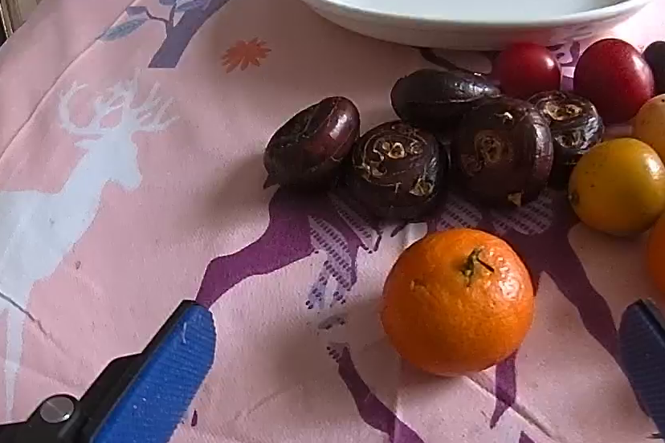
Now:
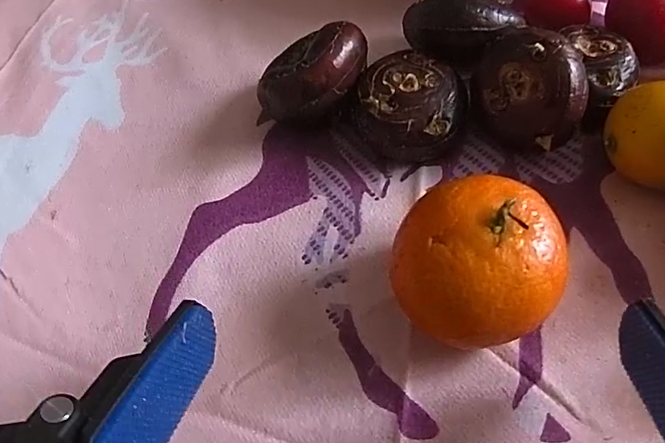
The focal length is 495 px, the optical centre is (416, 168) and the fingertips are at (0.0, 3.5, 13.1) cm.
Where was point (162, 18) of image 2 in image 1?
[173, 88]
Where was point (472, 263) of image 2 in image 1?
[447, 301]
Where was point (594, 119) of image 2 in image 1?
[560, 177]
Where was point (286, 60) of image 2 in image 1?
[288, 131]
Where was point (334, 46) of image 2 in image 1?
[330, 119]
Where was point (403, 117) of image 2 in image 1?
[391, 181]
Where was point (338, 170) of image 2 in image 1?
[336, 228]
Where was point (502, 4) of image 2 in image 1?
[478, 76]
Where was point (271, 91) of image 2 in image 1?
[276, 160]
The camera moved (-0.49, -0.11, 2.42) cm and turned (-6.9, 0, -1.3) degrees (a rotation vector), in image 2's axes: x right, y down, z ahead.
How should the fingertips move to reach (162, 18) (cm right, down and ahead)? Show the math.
In image 1: (173, 88)
Lens distortion: too large to triangulate
Depth by eye: about 23.7 cm
Right of the camera: about -13.9 cm
Down from the camera: about -8.2 cm
From the fingertips = (right, down, depth) - fingertips = (-13.9, -8.2, 23.7) - (0.0, 3.5, 13.1) = (-13.9, -11.7, 10.6) cm
Between the fingers? no
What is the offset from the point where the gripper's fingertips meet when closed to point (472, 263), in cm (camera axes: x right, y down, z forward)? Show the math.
In image 1: (447, 301)
Lens distortion: small
Without the rotation = (447, 301) rotated by (6.9, 0, 1.3) degrees = (444, 239)
Shift in x = 444 - 472 = -28 px
Pixels from centre = 444 - 416 = 28 px
Depth = (focal length * move right - pixels from centre * move ahead) / shift = (495 * (-0.49) - 28 * 2.42) / (-28) = (-242.55 - 67.76) / (-28) = -310.31 / (-28) = 11.1 cm
Right of the camera = (x - centre x) * depth / focal length = (472 - 416) * 11.1 / 495 = 1.3 cm
Down from the camera = (y - centre y) * depth / focal length = (263 - 168) * 11.1 / 495 = 2.1 cm
From the fingertips = (right, down, depth) - fingertips = (1.3, 2.1, 11.1) - (0.0, 3.5, 13.1) = (1.3, -1.4, -2.0) cm
Between the fingers? maybe
